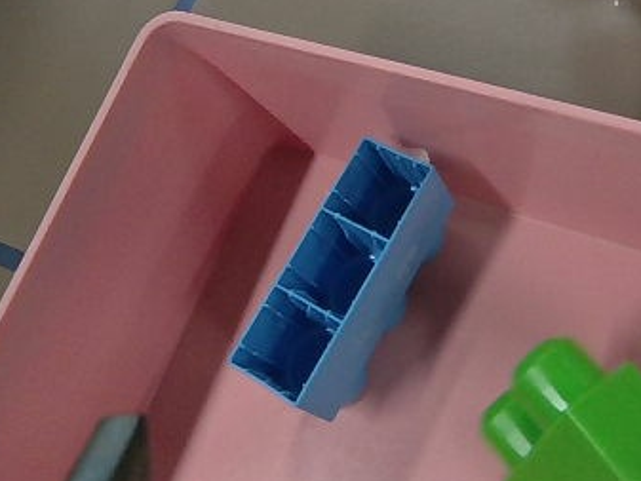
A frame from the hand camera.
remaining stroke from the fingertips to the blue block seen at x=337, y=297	17.4 centimeters
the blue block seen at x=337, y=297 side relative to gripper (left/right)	left
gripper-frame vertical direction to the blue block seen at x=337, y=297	down
